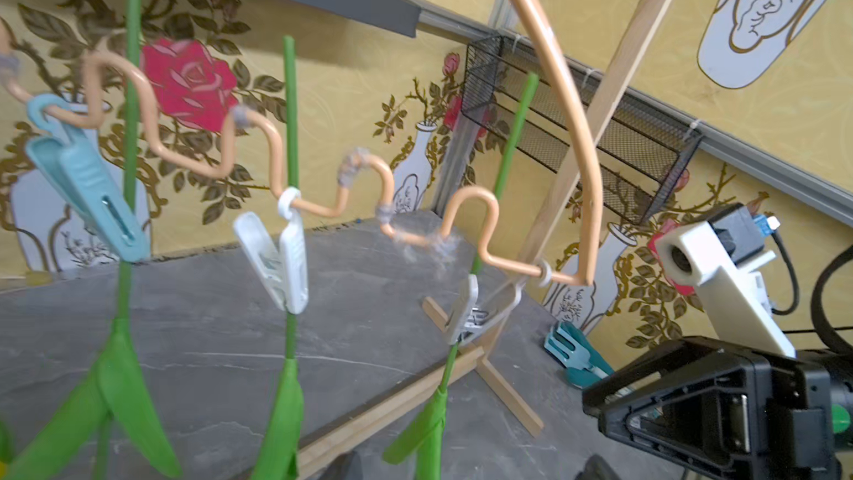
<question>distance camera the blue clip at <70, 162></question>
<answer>~15.9 centimetres</answer>
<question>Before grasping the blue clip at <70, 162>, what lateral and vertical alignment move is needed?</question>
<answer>left by 16.8 centimetres; up by 5.3 centimetres</answer>
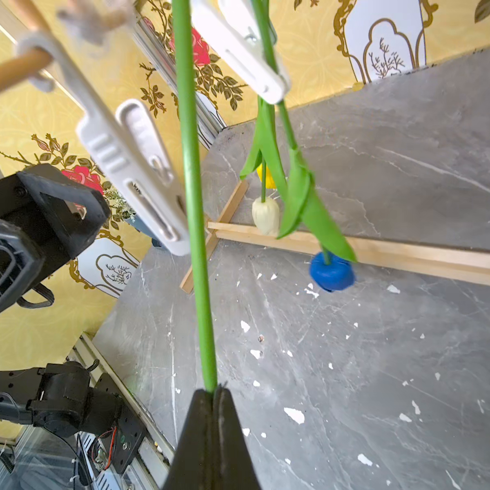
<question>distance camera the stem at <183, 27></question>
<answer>~6.7 centimetres</answer>
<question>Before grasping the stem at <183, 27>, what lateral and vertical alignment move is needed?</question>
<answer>left by 0.7 centimetres; up by 10.2 centimetres</answer>
